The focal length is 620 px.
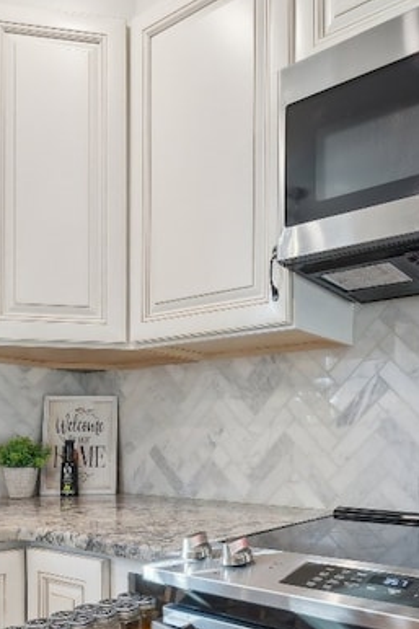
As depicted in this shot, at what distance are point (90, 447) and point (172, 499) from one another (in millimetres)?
383

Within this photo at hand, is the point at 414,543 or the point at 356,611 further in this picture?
the point at 414,543

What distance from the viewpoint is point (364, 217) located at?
1.24 meters

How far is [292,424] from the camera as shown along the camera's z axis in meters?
1.72

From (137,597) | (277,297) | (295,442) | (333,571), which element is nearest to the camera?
(333,571)

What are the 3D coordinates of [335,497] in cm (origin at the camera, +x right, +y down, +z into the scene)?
(34, 51, 157)

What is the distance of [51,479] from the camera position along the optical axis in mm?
2134

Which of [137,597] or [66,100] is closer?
[137,597]

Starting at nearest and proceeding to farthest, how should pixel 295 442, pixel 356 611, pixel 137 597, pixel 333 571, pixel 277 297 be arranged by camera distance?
pixel 356 611 < pixel 333 571 < pixel 137 597 < pixel 277 297 < pixel 295 442

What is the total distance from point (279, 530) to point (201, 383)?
2.52 ft

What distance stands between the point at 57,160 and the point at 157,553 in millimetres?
1205

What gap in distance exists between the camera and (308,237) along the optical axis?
1337 mm

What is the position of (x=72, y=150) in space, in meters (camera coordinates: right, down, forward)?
(-0.38, -0.44, 1.93)

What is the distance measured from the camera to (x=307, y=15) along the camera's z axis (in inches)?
59.2

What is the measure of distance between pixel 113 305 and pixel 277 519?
0.78 metres

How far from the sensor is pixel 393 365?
1.55 m

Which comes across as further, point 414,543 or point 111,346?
point 111,346

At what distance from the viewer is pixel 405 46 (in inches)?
49.9

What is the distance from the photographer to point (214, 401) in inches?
75.9

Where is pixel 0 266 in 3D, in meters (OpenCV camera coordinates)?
(-0.57, -0.10, 1.84)

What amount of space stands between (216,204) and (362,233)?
1.63 ft

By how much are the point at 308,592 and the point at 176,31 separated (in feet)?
5.06

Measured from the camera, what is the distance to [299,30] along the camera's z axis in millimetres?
1515
